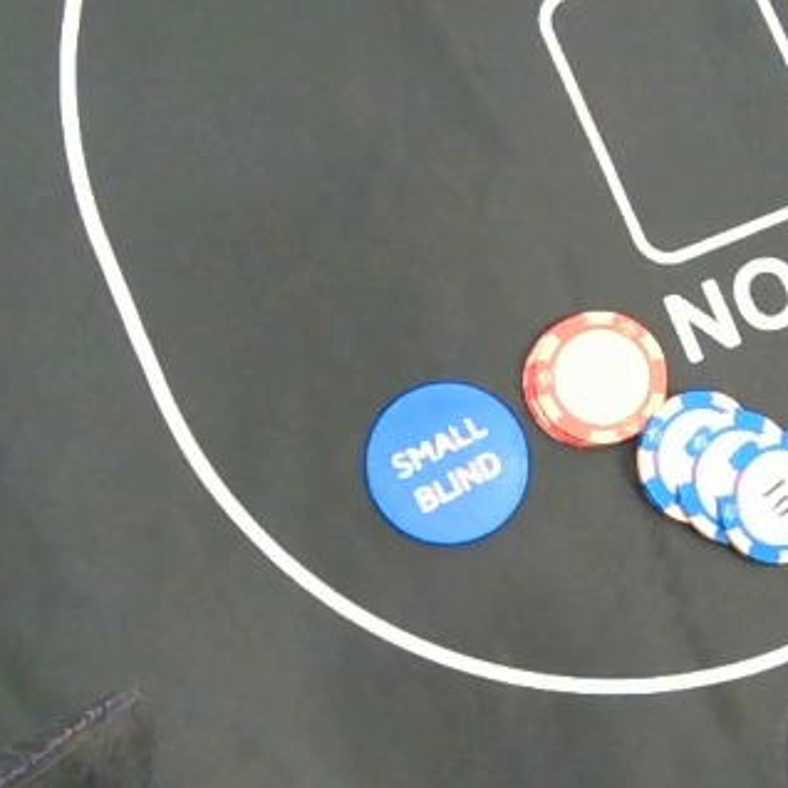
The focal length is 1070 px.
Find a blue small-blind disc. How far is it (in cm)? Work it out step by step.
Location: (444, 459)
Edges: (363, 464), (529, 464)
Span in pixels = 529 - 363 = 166 px
Physical span ≈ 4.9 cm
Distance from the camera = focal length · physical span / span in pixels = 1070 · 4.9 / 166 = 31.6 cm
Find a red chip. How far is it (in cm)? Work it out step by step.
Location: (595, 377)
Edges: (524, 379), (667, 379)
Span in pixels = 667 - 524 = 143 px
Physical span ≈ 4.3 cm
Distance from the camera = focal length · physical span / span in pixels = 1070 · 4.3 / 143 = 32.2 cm
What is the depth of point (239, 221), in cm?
32.3
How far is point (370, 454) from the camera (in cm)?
31.7
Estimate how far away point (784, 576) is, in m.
0.326
